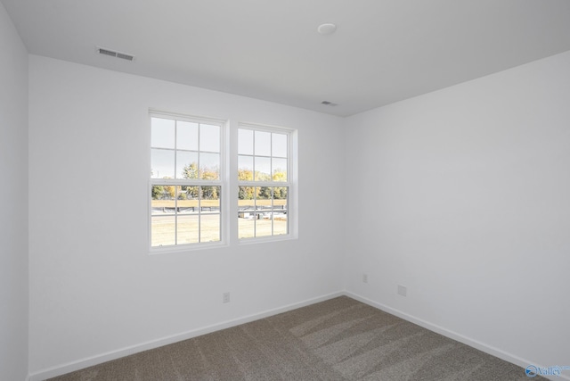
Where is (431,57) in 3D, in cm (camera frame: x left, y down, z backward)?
(-122, -111, -235)

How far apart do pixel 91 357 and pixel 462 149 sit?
13.2 feet

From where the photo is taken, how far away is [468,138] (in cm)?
287

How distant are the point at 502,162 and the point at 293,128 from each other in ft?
7.56

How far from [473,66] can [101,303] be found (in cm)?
394

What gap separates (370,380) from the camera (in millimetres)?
2309

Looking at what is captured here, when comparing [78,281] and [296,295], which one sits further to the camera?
[296,295]

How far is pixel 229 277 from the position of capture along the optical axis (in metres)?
3.21

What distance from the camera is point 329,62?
246 centimetres

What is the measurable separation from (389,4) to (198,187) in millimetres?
2424

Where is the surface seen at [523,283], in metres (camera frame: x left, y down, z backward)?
(-2.11, 0.82, -2.49)

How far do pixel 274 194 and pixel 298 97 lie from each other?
1.26 metres

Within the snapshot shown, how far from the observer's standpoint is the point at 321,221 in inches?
159

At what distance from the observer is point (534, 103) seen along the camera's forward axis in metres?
2.42

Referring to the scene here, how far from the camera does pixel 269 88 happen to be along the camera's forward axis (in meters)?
3.09

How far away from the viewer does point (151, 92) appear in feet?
9.12

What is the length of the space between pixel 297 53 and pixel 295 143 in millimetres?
1619

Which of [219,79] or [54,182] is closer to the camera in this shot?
[54,182]

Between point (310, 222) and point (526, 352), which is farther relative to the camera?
point (310, 222)

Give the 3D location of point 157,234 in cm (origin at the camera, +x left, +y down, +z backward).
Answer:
(133, 45, -292)

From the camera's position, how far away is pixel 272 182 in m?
3.71
